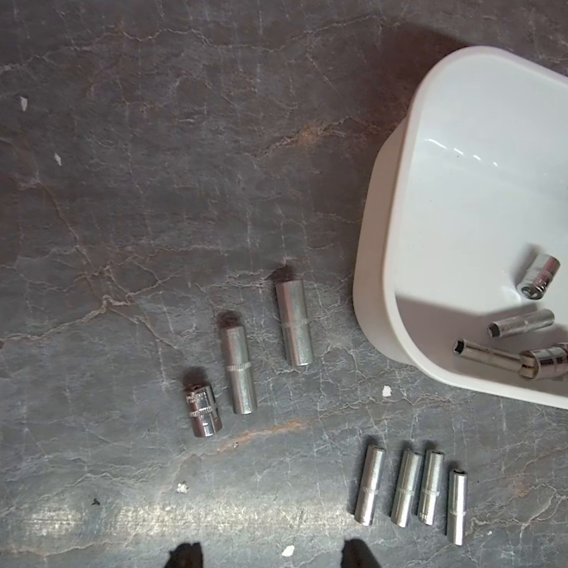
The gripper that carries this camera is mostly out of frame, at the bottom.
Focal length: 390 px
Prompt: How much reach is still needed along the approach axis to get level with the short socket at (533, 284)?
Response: 7.9in

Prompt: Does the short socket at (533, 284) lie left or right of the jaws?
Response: right

